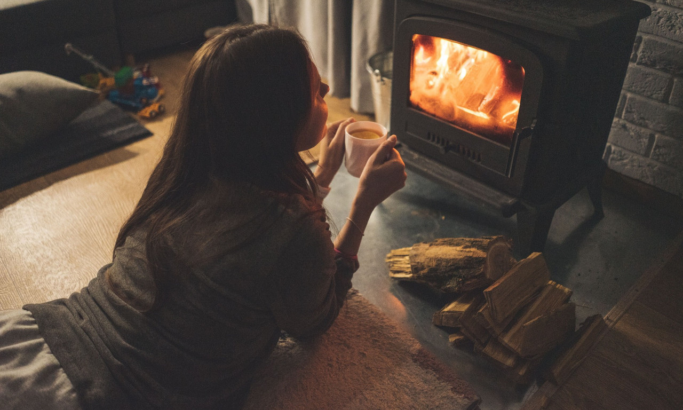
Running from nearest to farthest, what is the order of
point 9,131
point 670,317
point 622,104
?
point 670,317, point 622,104, point 9,131

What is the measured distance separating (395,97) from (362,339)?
2.58ft

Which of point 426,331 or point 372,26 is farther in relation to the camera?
point 372,26

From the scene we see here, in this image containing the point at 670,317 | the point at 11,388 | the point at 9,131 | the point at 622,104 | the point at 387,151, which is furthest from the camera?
the point at 9,131

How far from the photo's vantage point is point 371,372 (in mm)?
1223

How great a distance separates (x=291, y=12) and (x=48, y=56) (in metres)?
1.19

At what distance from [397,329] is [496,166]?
1.76 feet

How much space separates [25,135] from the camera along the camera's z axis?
2.02 meters

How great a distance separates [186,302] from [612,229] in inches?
54.1

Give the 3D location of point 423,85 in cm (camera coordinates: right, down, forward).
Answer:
(25, -37, 162)

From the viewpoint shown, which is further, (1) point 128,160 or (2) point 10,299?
(1) point 128,160

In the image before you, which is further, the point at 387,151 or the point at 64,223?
the point at 64,223

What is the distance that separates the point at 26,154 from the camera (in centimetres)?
208

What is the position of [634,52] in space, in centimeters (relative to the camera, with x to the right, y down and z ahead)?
(88, -46, 158)

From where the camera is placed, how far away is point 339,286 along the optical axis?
1.11 meters

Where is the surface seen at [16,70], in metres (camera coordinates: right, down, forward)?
(-1.47, -0.61, 2.38)

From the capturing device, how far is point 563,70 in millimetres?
1221

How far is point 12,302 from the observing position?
1426mm

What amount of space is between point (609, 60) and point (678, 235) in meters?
0.64

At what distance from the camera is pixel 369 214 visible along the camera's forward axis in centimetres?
113

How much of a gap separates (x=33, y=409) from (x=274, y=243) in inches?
17.5

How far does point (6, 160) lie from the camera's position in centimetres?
203

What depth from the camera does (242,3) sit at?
3.07 m
